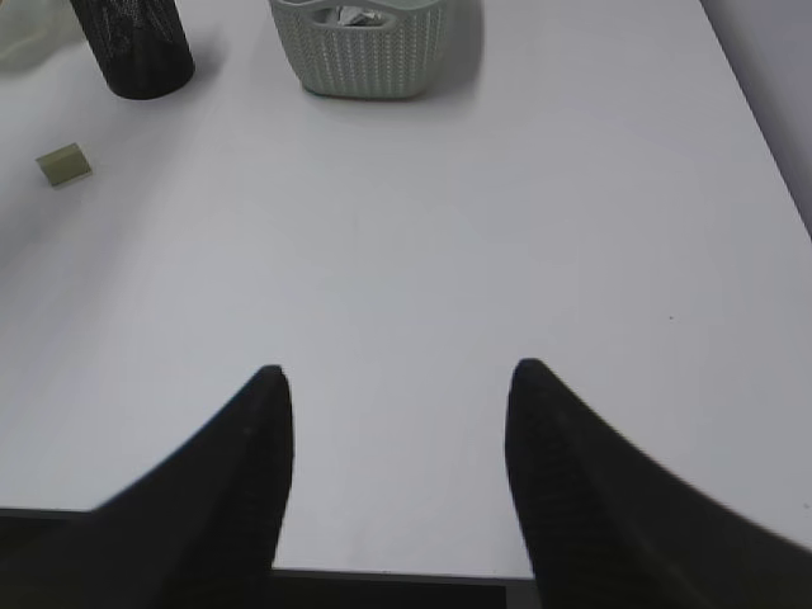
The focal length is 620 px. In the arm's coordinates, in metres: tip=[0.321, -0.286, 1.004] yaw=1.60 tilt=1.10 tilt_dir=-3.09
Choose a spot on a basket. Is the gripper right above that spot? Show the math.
Basket: pixel (368, 62)
Going straight down, the gripper lands: below the image
Gap right in the image ≈ -0.028 m
Gap up in the image ≈ 0.388 m
Image right, in the arm's axes = (cos(yaw), sin(yaw)) = (cos(1.60), sin(1.60)) = (-0.029, 1.000)
Image up, in the arm's axes = (-sin(yaw), cos(yaw)) = (-1.000, -0.029)
Move = gap right × image right + gap up × image up = -0.028 × (-0.029, 1.000) + 0.388 × (-1.000, -0.029) = (-0.387, -0.039) m
Goal = tip + move = (0.321, -0.286) + (-0.387, -0.039) = (-0.066, -0.325) m
Distance to move = √((-0.387)² + (-0.039)²) = 0.389 m
Lined up (within 0.02 m)? 0.389 ≥ 0.02, so no
